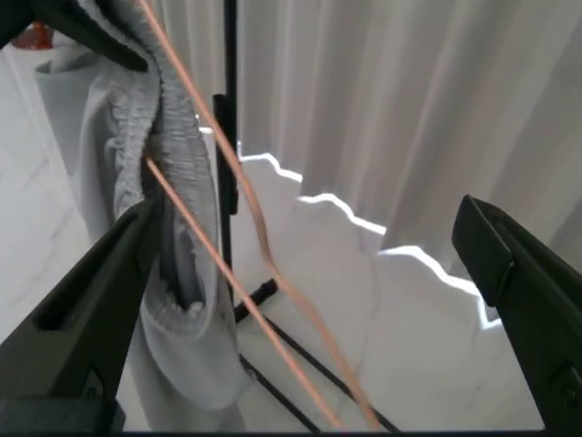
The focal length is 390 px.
Prompt: Say the depth of the surface at (243, 244). In m, please.
Response: It's about 1.44 m away.

Prompt: Say which is nearer to the lens: the surface at (78, 239) or the surface at (285, 125).
Response: The surface at (78, 239), it seems.

Prompt: What is the depth value of the surface at (359, 205), in m?
Response: That's 1.55 m.

Prompt: I'm wondering how far the surface at (78, 239) is from the surface at (312, 254). In m, please.
Response: They're about 0.85 m apart.

Prompt: Find the distance between the surface at (307, 119) and the camera. In m, please.
Response: 1.50 m from the camera.

Prompt: camera to the surface at (291, 77) distance pls
In m, please.
Response: Looks like 1.45 m.

Prompt: Could you estimate how far the surface at (312, 254) is from the camera, in m?
Response: Around 1.44 m.

